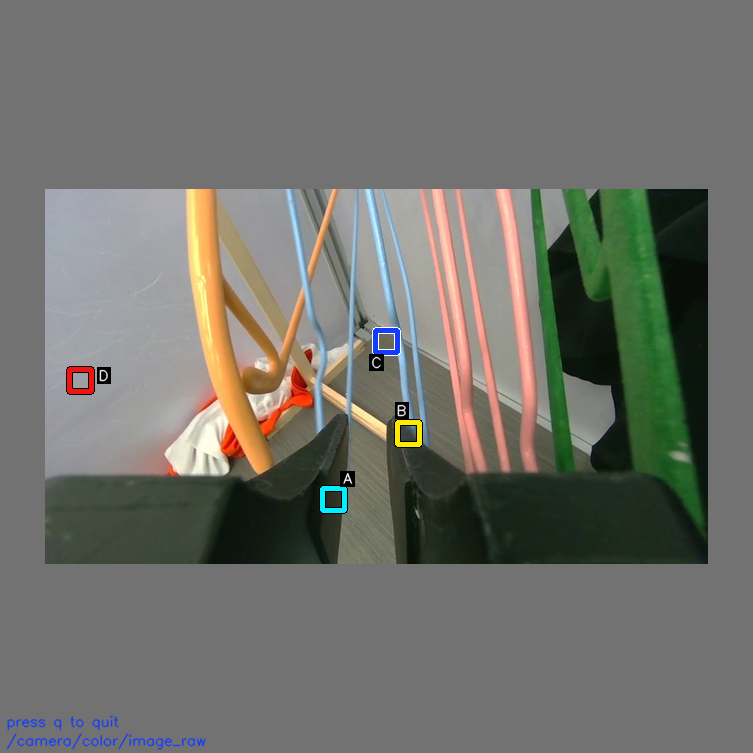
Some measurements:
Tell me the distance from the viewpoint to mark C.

72.6 cm

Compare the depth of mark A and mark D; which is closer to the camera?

mark A

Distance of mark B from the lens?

11.5 cm

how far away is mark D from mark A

58.9 cm

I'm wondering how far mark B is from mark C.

61.9 cm

